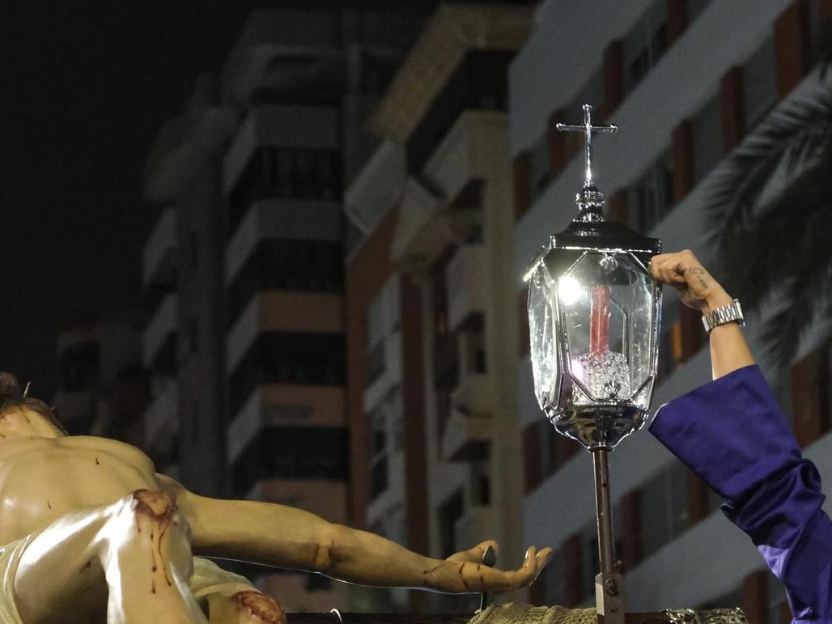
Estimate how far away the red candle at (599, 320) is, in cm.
624.0
